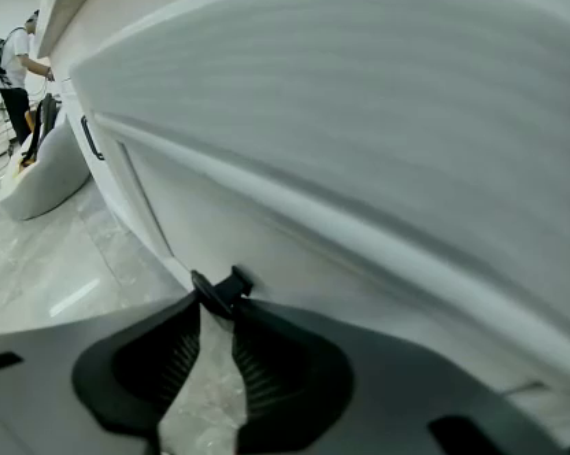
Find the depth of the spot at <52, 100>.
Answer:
0.567 m
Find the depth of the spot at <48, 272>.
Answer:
0.531 m
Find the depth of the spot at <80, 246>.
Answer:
0.636 m
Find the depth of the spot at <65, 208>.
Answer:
0.741 m
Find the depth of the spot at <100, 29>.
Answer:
0.104 m
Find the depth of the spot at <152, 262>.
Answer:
0.653 m
